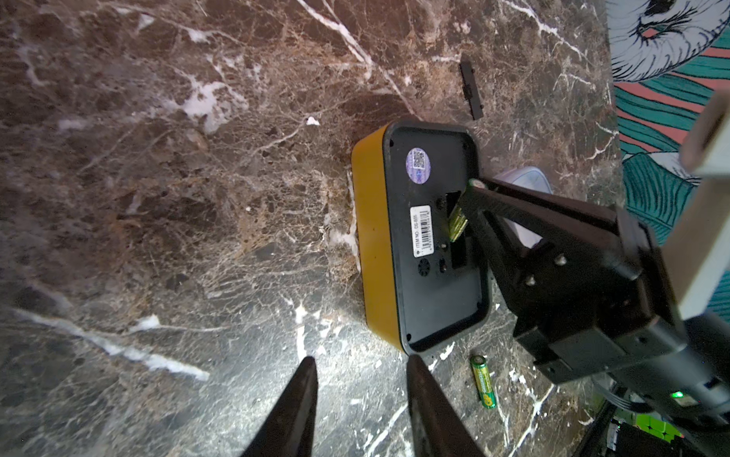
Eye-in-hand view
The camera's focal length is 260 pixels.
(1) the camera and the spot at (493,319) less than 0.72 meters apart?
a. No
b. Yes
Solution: b. Yes
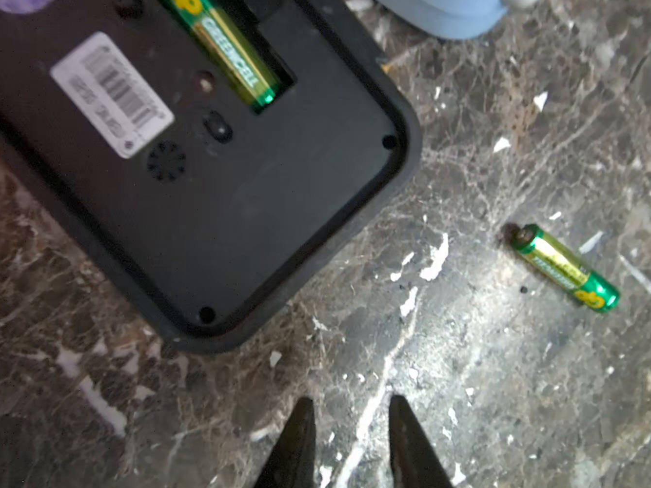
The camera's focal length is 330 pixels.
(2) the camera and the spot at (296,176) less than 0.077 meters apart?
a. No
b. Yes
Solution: a. No
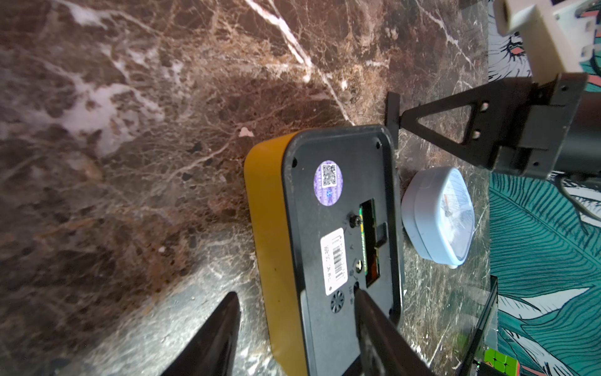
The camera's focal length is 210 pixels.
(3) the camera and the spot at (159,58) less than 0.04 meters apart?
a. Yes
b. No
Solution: b. No
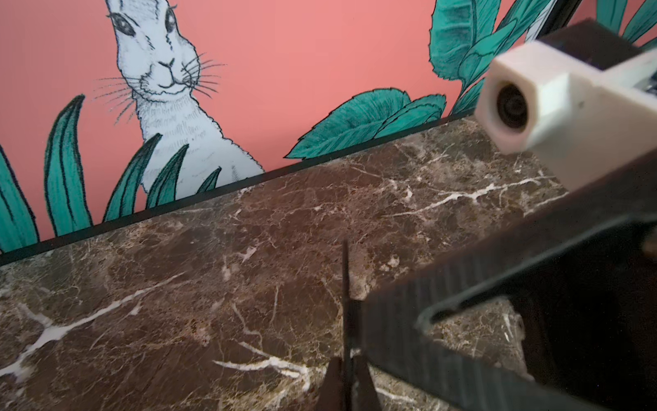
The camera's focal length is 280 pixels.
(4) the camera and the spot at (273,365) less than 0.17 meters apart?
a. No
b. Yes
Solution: a. No
